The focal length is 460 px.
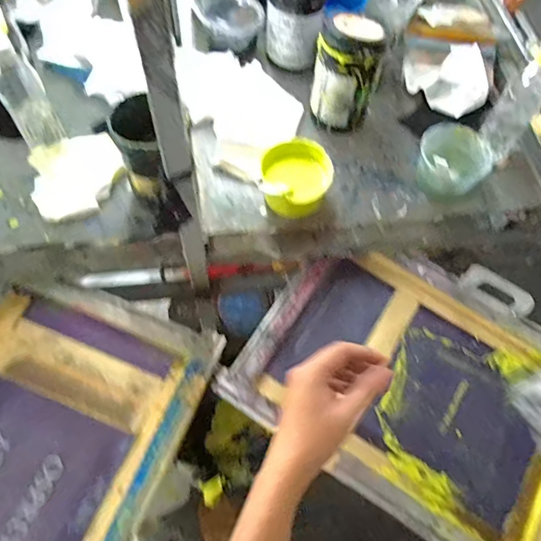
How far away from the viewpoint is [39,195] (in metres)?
0.734

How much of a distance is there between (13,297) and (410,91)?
0.811 m

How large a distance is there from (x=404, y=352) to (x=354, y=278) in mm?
158

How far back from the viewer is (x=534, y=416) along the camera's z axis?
1.575 ft

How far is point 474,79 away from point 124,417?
2.876 ft

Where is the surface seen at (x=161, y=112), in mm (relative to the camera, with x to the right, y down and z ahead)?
(-106, -155, 452)

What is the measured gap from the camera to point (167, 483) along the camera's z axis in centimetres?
108.9

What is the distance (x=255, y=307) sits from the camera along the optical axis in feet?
3.738

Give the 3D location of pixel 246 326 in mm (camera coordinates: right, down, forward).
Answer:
(-59, 136, 1135)

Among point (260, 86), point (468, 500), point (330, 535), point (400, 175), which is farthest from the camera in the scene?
point (330, 535)

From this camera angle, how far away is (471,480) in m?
0.723

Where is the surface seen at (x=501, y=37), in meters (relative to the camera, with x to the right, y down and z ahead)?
(0.504, -0.510, 0.984)

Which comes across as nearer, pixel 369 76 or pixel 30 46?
pixel 369 76

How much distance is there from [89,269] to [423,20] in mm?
852

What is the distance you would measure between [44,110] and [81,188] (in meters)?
0.128

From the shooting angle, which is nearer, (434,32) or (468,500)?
(468,500)

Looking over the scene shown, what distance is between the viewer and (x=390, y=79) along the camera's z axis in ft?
2.981

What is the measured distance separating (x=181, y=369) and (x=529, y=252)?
67.0 cm

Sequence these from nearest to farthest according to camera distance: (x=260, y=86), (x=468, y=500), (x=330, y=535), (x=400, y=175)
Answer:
(x=468, y=500)
(x=400, y=175)
(x=260, y=86)
(x=330, y=535)

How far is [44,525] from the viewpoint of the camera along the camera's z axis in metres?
0.670

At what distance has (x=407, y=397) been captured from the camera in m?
0.766

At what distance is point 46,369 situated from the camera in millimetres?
750

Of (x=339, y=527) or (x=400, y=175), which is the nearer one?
(x=400, y=175)
